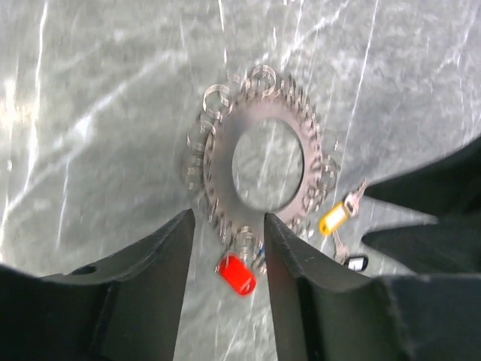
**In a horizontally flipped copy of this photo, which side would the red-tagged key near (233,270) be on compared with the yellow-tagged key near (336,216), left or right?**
Right.

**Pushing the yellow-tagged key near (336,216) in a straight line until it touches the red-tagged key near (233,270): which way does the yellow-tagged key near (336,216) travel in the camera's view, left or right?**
Left.

